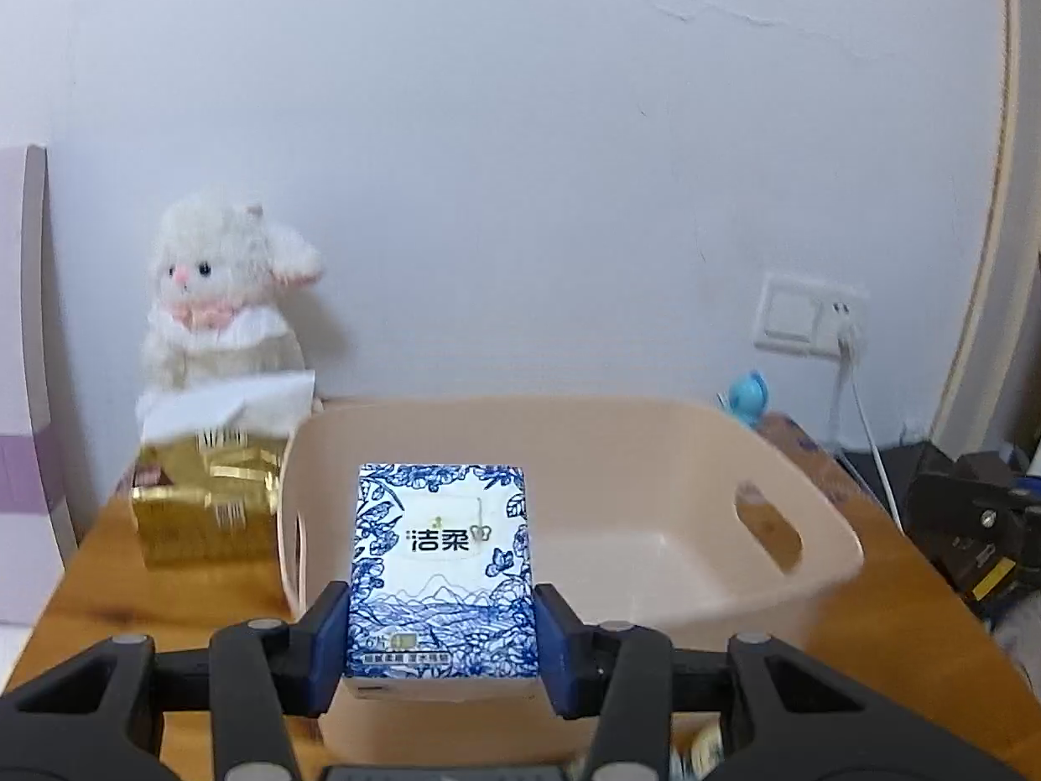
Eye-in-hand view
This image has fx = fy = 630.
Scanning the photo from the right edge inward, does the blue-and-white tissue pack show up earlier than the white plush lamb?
Yes.
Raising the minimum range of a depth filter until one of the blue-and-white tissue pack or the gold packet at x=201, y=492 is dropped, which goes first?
The blue-and-white tissue pack.
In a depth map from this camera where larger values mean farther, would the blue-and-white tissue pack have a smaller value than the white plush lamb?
Yes.
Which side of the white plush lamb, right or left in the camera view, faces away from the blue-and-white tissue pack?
Left.
